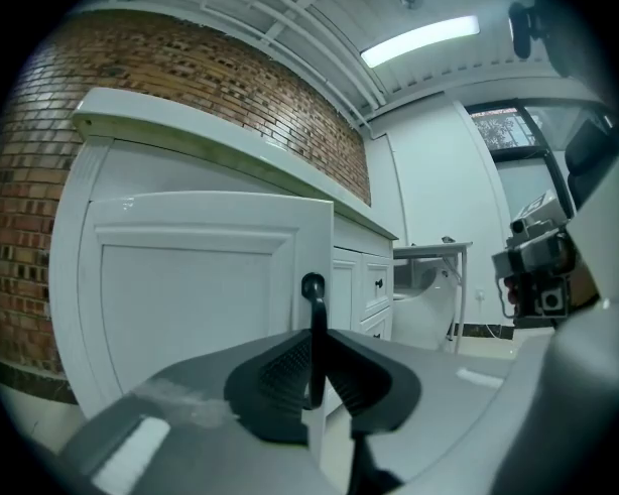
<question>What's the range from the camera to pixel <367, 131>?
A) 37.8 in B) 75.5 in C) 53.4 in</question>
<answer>B) 75.5 in</answer>
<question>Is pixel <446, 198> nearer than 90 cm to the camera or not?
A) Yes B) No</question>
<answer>B) No</answer>
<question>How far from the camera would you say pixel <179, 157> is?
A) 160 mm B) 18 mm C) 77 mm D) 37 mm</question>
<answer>A) 160 mm</answer>
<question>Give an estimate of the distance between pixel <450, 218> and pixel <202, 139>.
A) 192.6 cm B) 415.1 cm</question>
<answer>A) 192.6 cm</answer>
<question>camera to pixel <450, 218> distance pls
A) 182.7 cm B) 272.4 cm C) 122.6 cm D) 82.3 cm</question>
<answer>C) 122.6 cm</answer>
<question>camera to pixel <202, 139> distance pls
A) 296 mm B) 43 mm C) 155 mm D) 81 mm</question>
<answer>C) 155 mm</answer>
